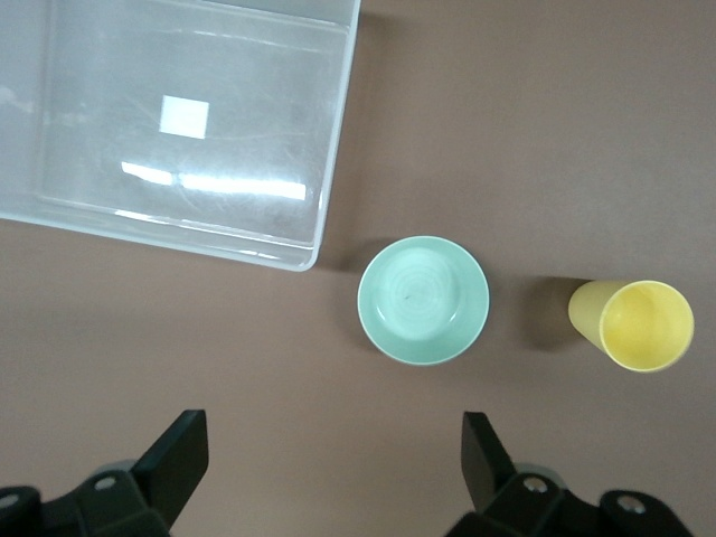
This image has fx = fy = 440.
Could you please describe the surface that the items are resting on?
They are resting on a plain, brownish-beige surface.
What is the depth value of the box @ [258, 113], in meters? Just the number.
0.42
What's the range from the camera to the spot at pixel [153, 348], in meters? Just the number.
0.45
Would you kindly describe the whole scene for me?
A mint-green bowl sits near the middle of the view, with a yellow cup to its right and part of a clear plastic container at the upper left. Two black gripper fingers reach in from the bottom edge. The rest of the view is a plain, uncluttered surface.
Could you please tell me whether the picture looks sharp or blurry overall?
Fairly sharp overall
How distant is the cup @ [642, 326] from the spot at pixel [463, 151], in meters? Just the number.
0.23
